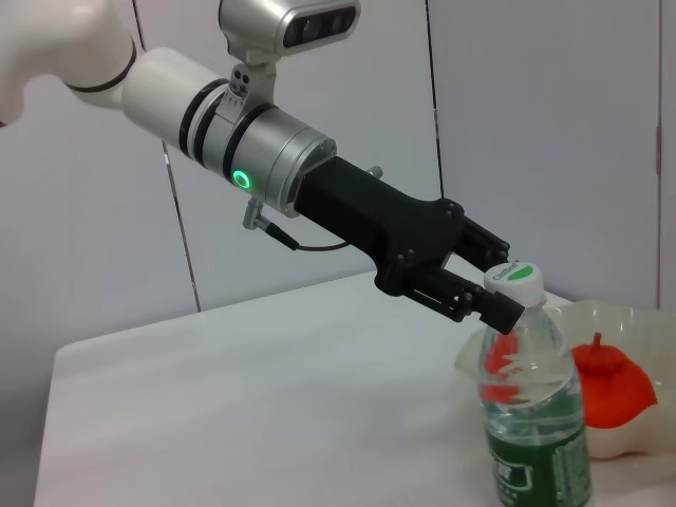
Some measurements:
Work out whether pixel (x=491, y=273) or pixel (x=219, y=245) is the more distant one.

pixel (x=219, y=245)

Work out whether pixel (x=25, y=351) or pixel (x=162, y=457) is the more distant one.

pixel (x=25, y=351)

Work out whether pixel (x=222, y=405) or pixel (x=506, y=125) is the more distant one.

pixel (x=506, y=125)

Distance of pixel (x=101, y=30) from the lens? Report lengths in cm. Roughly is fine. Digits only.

40

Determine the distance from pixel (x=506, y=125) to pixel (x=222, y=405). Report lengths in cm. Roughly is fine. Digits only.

50

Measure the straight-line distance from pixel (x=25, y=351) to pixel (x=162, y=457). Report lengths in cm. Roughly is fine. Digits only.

38

